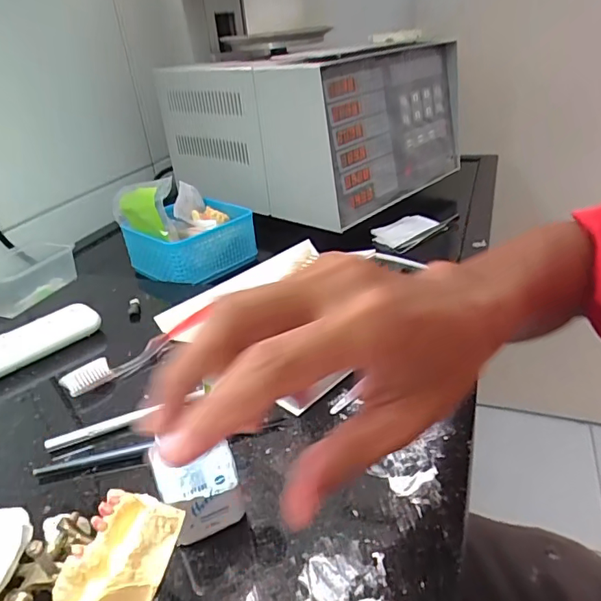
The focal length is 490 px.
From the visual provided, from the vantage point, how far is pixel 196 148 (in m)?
0.759

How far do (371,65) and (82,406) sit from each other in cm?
52.6

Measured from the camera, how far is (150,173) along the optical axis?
35.68 inches

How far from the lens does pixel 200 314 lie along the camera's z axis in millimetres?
472

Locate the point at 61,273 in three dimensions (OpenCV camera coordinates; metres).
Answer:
(-0.301, -0.034, 0.612)

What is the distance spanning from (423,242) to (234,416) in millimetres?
535

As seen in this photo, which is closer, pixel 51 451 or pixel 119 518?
pixel 119 518

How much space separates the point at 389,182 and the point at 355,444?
0.561m

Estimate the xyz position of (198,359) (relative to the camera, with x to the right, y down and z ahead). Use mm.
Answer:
(-35, 20, 167)

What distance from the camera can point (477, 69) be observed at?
36.73 inches

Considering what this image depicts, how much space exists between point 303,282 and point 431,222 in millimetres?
550

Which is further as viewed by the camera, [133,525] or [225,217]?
[225,217]

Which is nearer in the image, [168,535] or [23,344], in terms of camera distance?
[168,535]

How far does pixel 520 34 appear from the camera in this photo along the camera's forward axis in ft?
3.197

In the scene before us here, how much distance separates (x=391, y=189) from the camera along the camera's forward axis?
0.691m

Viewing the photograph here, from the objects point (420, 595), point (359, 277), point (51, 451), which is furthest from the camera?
point (51, 451)

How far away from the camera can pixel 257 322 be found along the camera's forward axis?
0.561 ft

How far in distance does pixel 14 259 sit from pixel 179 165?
307mm

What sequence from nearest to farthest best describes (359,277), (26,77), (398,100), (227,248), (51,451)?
(359,277), (51,451), (227,248), (398,100), (26,77)

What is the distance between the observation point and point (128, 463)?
0.329 m

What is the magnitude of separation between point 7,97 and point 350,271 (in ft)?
2.892

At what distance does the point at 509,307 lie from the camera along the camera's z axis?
25.7 cm

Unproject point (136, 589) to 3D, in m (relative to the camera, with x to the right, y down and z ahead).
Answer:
(-0.062, 0.109, 0.184)
